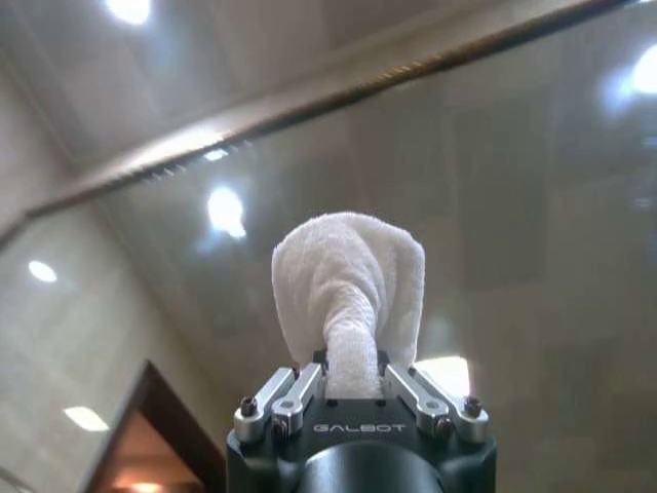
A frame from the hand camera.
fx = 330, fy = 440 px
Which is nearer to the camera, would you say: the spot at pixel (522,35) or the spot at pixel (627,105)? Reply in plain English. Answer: Should be the spot at pixel (522,35).
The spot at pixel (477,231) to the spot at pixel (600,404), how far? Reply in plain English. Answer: Looks like 37.8 inches.
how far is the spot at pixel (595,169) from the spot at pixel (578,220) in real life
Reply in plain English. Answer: They're about 5.4 inches apart.
